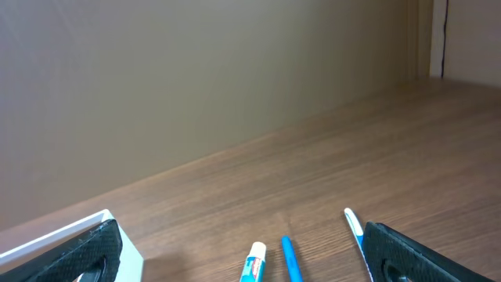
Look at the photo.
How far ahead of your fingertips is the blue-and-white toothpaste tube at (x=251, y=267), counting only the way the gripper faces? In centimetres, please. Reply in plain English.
To be level with the blue-and-white toothpaste tube at (x=251, y=267), the gripper must still advance 13 cm.

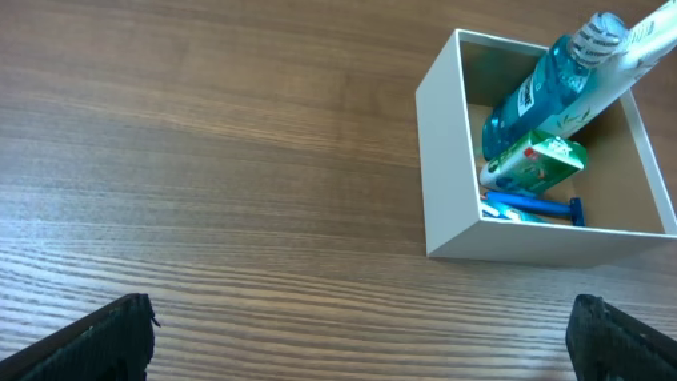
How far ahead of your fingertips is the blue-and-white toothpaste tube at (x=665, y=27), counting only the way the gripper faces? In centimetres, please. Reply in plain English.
To be level with the blue-and-white toothpaste tube at (x=665, y=27), the gripper must still advance 27 cm.

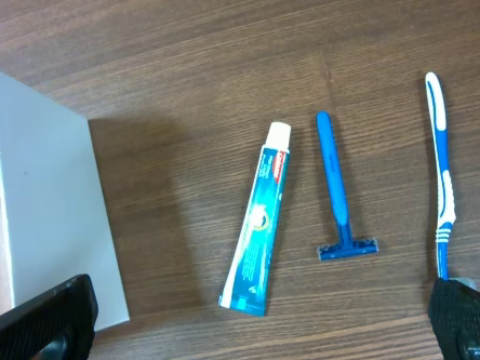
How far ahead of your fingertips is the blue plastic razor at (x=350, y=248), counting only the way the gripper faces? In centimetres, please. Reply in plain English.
To be level with the blue plastic razor at (x=350, y=248), the gripper must still advance 13 cm.

